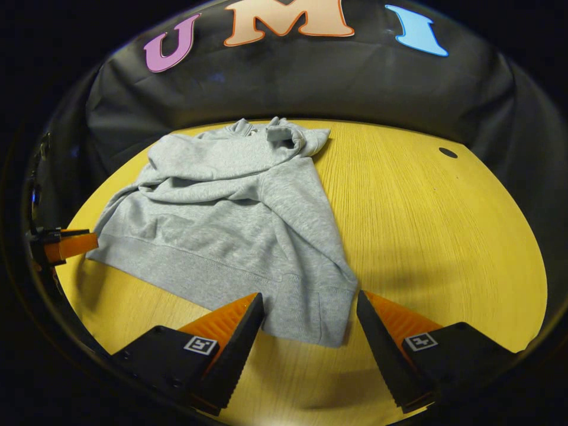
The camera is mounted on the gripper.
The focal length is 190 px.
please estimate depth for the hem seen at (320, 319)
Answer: approx. 130 mm
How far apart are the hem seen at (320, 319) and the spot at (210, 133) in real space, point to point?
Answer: approx. 473 mm
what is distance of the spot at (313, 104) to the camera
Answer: approx. 463 mm
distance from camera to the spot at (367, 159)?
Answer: approx. 305 mm
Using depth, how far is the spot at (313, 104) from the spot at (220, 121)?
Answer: approx. 320 mm
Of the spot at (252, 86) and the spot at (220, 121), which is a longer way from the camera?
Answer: the spot at (220, 121)
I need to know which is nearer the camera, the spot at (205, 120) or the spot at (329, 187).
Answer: the spot at (329, 187)
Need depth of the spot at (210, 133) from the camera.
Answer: approx. 407 mm
